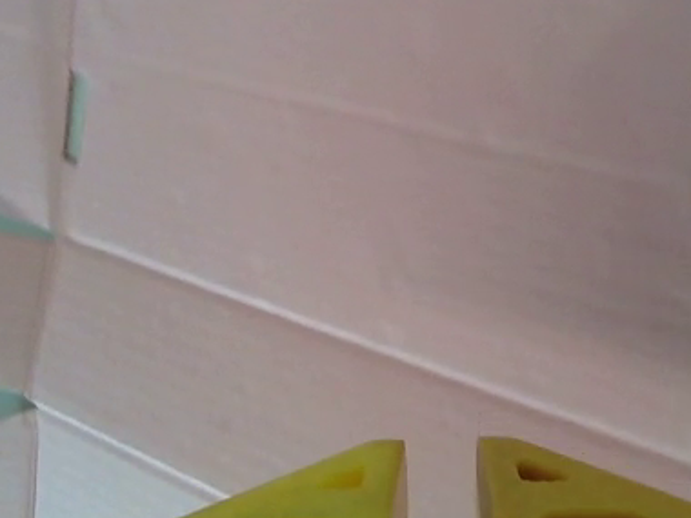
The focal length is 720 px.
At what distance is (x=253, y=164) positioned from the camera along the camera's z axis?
0.474 feet

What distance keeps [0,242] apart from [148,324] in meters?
0.046

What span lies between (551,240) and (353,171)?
39mm

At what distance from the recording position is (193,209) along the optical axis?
154 millimetres

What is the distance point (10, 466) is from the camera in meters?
0.191

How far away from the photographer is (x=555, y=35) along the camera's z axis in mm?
112

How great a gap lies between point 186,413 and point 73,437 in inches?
1.37

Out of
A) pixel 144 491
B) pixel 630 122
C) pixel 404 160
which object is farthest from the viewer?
pixel 144 491

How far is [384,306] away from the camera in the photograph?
136mm

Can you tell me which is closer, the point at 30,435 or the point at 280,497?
the point at 280,497

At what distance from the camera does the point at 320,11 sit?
0.432 feet

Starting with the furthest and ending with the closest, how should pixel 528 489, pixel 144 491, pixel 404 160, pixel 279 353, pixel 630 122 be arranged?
pixel 144 491 → pixel 279 353 → pixel 404 160 → pixel 630 122 → pixel 528 489

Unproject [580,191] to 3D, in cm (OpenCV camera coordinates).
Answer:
(3.9, -1.1, 11.4)

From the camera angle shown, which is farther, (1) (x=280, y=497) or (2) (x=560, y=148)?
(2) (x=560, y=148)

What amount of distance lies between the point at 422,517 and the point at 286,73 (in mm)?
89

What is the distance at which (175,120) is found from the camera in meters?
0.152

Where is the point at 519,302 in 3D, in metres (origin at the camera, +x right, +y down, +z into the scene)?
(0.030, 0.008, 0.123)

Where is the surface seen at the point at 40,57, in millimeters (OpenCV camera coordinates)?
(-69, -46, 168)

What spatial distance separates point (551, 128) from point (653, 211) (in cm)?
2.1

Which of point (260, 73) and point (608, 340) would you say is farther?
point (260, 73)

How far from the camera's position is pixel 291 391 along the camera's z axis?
0.149 m

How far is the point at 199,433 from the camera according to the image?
0.163 meters

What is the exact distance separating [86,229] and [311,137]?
0.064m
